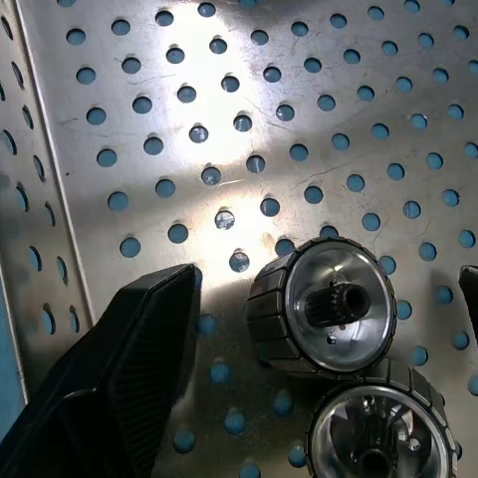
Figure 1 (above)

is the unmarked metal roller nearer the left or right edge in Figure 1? Right
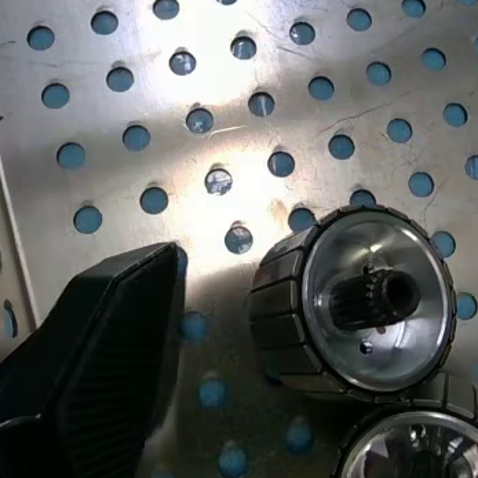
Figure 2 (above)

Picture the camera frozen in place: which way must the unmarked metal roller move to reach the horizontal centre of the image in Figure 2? Left
